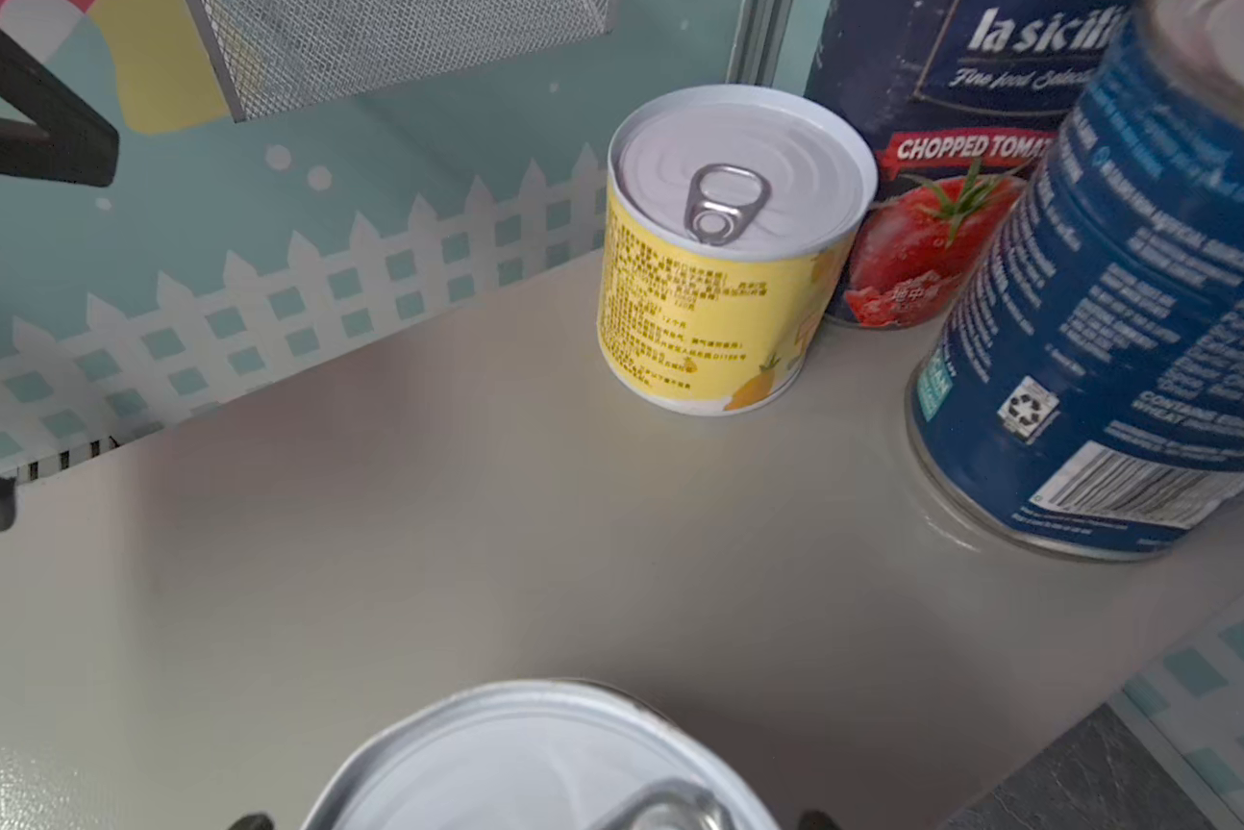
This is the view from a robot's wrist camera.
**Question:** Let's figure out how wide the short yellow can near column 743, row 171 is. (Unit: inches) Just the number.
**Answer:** 2.6

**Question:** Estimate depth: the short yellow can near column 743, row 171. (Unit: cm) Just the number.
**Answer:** 18.6

